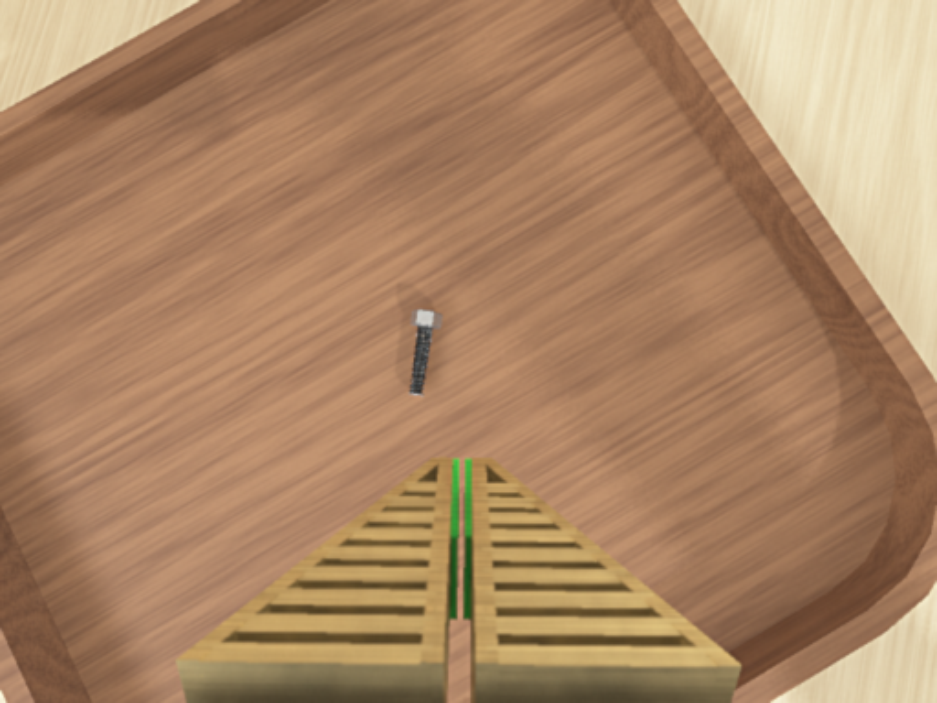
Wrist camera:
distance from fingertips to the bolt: 10.5 cm
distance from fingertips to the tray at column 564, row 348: 11.3 cm
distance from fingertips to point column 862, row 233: 19.0 cm
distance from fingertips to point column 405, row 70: 17.8 cm
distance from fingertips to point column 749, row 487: 13.7 cm
